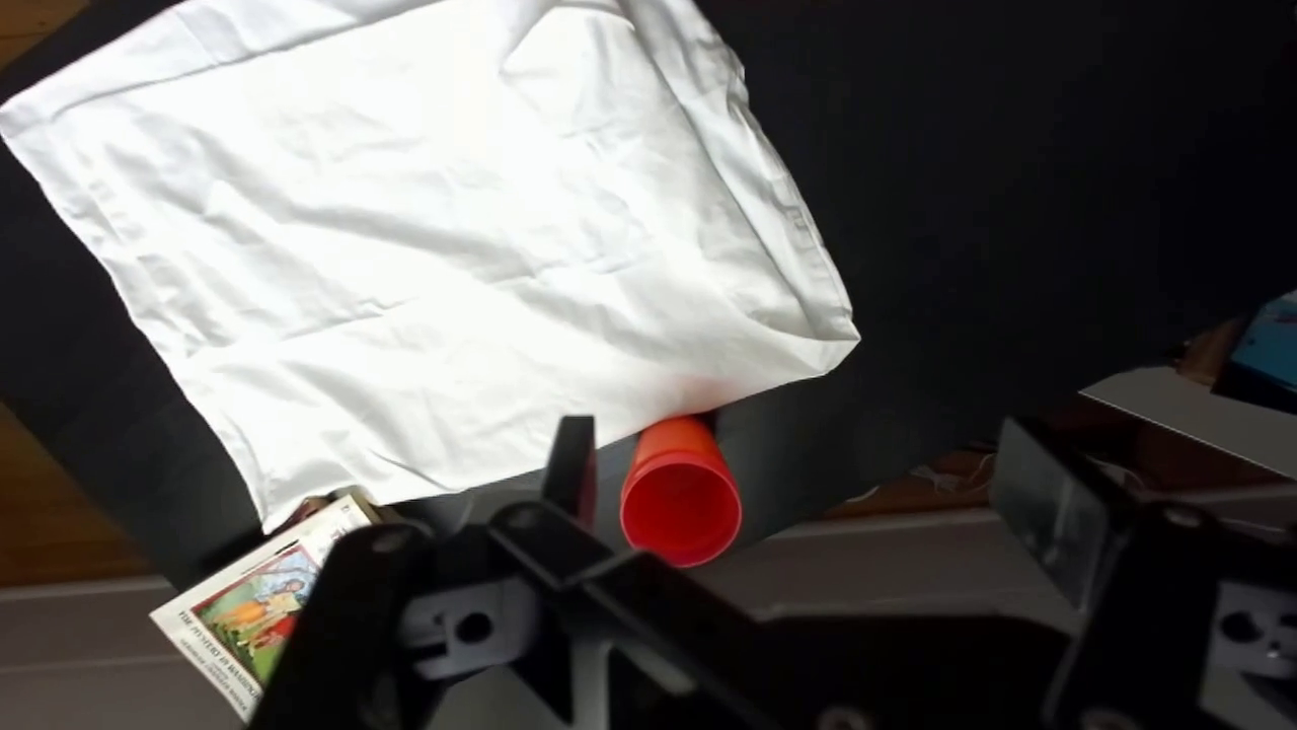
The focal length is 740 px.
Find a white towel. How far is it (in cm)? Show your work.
Position in the image: (439, 216)
Edge pixels: (128, 311), (746, 107)
Size in the image = √((746 - 128)² + (311 - 107)²) = 651 px
Actual size ≈ 43.7 cm
Distance = focal length × actual size / size in the image = 740 × 43.7 / 651 = 49.7 cm
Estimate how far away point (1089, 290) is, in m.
0.523
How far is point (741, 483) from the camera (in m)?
0.575
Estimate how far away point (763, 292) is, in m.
0.510
